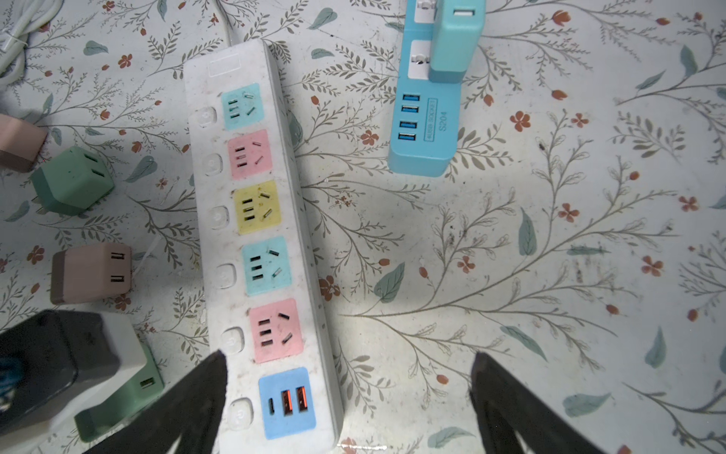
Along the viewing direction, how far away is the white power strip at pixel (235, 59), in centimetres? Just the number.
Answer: 22.2
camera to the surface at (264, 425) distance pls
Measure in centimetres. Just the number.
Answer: 16.3
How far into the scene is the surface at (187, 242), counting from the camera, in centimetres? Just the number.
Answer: 22.5
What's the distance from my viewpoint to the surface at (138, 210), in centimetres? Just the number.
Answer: 23.6
